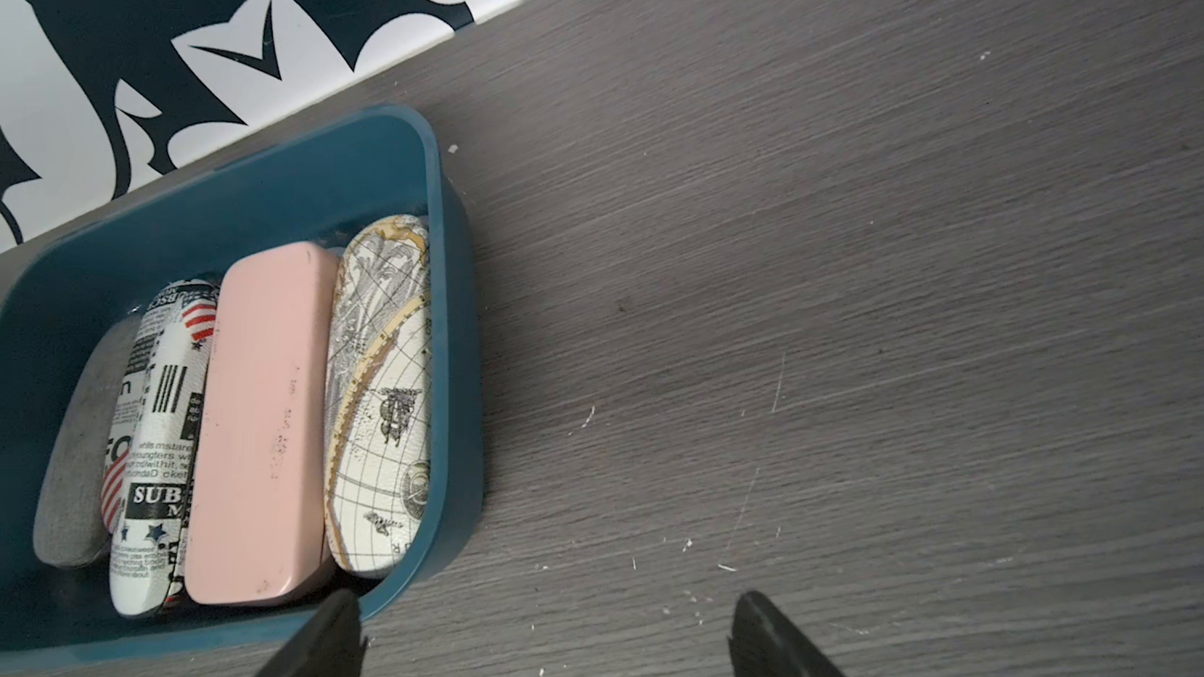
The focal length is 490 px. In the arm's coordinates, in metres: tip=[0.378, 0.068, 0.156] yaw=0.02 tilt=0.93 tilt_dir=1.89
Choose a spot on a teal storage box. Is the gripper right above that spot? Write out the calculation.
Teal storage box: pixel (21, 614)
Going straight down, the gripper lands at: (671, 586)
Error right in the picture ~ -0.386 m
Error up in the picture ~ -0.023 m
Picture right, in the arm's axes = (cos(yaw), sin(yaw)) = (cos(0.02), sin(0.02)) = (1.000, 0.020)
Picture up, in the arm's axes = (-sin(yaw), cos(yaw)) = (-0.020, 1.000)
Move = error right * picture right + error up * picture up = -0.386 * (1.000, 0.020) + (-0.023) * (-0.020, 1.000) = (-0.386, -0.031) m
Target = tip + move = (0.378, 0.068) + (-0.386, -0.031) = (-0.008, 0.037) m
Distance to move = sqrt((-0.386)**2 + (-0.031)**2) = 0.387 m
Lined up (within 0.02 m)? 0.387 >= 0.02, so no
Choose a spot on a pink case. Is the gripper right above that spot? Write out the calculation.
Pink case: pixel (258, 551)
Going straight down, the gripper lands at: (671, 586)
Error right in the picture ~ -0.168 m
Error up in the picture ~ 0.011 m
Picture right, in the arm's axes = (cos(yaw), sin(yaw)) = (cos(0.02), sin(0.02)) = (1.000, 0.020)
Picture up, in the arm's axes = (-sin(yaw), cos(yaw)) = (-0.020, 1.000)
Move = error right * picture right + error up * picture up = -0.168 * (1.000, 0.020) + 0.011 * (-0.020, 1.000) = (-0.168, 0.008) m
Target = tip + move = (0.378, 0.068) + (-0.168, 0.008) = (0.210, 0.076) m
Distance to move = sqrt((-0.168)**2 + 0.008**2) = 0.168 m
Lined up (within 0.02 m)? 0.168 >= 0.02, so no
